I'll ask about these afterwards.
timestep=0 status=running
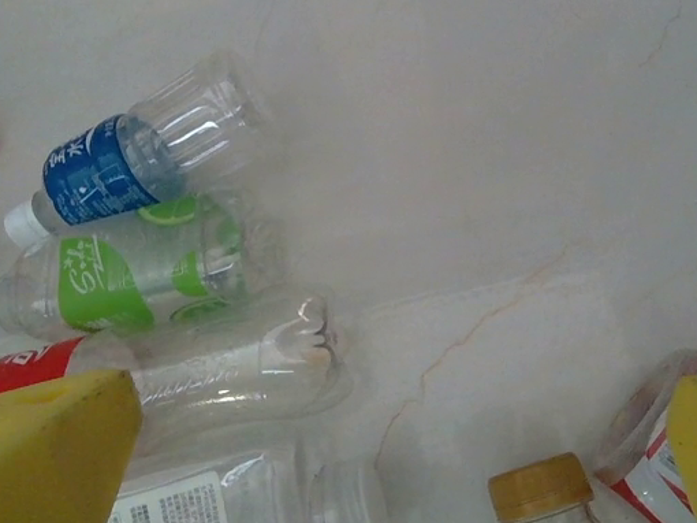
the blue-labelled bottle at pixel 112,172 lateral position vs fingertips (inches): 6 to the left
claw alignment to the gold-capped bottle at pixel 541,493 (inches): 2 to the right, 5 down
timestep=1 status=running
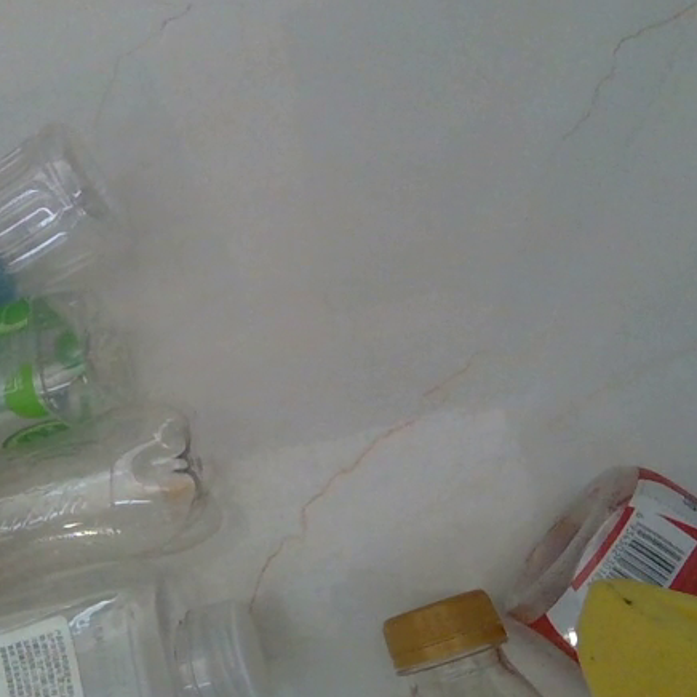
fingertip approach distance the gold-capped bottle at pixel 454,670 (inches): 3
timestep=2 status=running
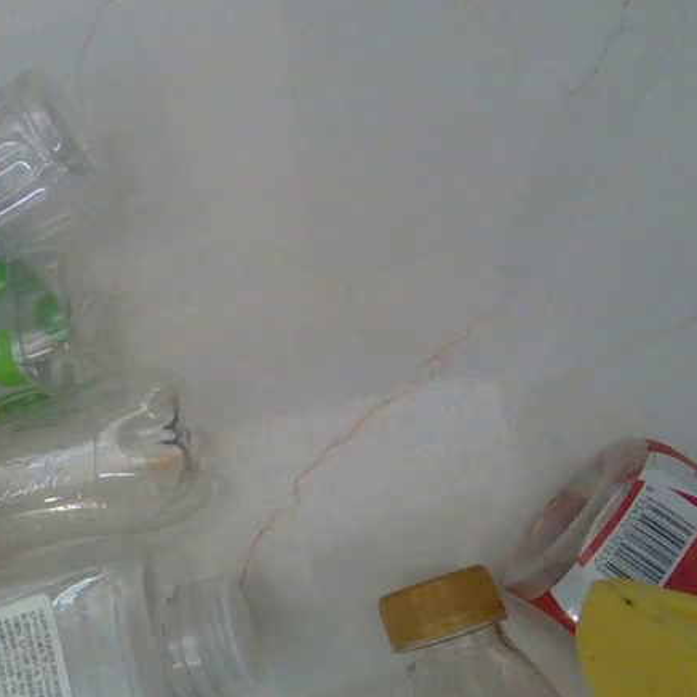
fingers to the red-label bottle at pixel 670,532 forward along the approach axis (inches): 3
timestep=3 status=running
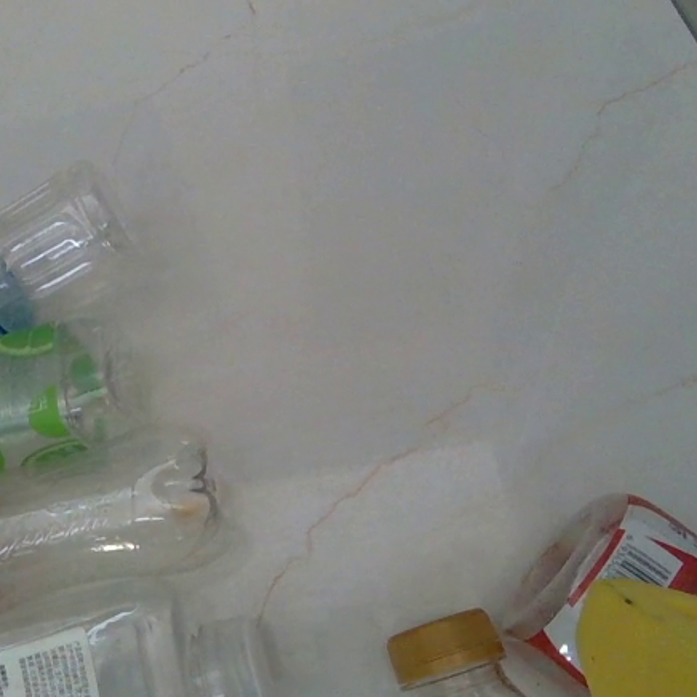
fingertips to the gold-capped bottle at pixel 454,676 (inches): 6
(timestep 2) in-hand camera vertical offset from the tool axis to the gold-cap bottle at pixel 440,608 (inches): 3 down
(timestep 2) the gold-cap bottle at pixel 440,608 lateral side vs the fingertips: right
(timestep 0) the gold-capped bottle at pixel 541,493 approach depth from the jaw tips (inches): 3
